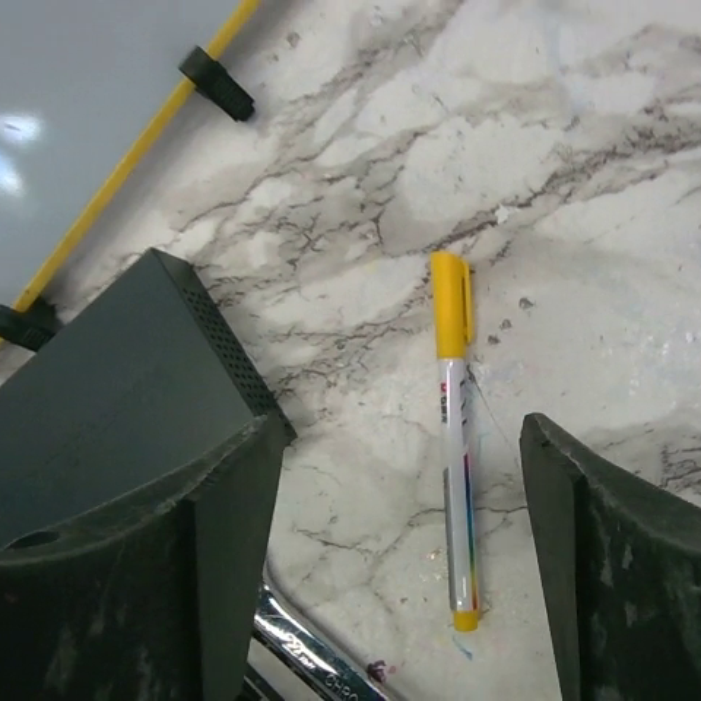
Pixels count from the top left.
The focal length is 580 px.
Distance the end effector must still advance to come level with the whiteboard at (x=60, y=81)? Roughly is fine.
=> 15 centimeters or so.
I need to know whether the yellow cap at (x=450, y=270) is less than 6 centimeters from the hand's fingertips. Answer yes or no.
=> No
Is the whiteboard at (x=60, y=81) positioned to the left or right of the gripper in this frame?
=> Left.
